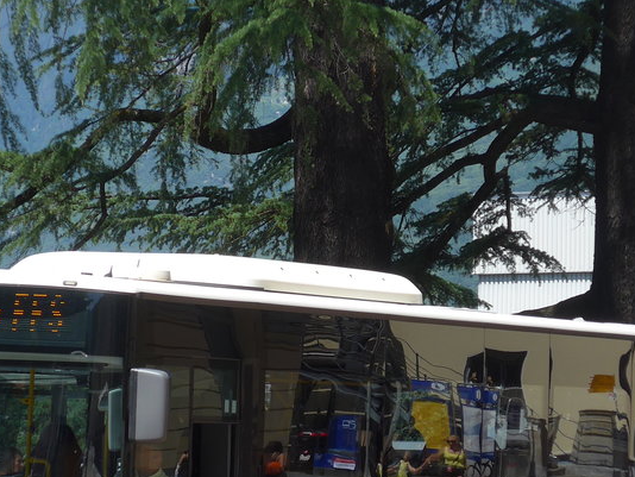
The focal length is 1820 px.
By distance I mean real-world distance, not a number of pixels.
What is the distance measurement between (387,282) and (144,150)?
8589mm

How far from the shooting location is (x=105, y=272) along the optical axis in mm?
11633

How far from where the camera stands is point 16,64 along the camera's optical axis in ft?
60.5

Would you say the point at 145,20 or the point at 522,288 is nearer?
the point at 145,20

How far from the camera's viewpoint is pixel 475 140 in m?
22.8

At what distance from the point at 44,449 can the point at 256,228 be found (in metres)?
10.9

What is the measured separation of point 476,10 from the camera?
2071 cm

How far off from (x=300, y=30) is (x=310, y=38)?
0.13m

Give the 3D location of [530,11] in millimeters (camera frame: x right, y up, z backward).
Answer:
(2323, 2467, -20044)

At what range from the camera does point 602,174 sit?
76.1 ft

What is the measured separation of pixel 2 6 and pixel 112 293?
759cm

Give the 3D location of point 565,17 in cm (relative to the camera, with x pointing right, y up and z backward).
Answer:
(271, 241, -2014)

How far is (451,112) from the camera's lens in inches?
854

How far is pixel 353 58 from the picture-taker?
55.8 feet

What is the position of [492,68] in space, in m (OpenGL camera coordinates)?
(2.10, 2.03, -21.98)

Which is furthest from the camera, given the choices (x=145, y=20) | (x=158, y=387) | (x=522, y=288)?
(x=522, y=288)

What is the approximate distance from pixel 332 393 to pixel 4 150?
9.44m

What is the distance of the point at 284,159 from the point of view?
2182 centimetres

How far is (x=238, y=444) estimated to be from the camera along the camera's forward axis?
1143 centimetres

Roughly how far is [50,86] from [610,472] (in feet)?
25.9

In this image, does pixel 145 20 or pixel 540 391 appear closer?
pixel 540 391

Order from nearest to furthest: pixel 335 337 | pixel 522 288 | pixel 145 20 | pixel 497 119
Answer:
pixel 335 337 < pixel 145 20 < pixel 497 119 < pixel 522 288

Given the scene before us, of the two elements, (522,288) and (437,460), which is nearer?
(437,460)
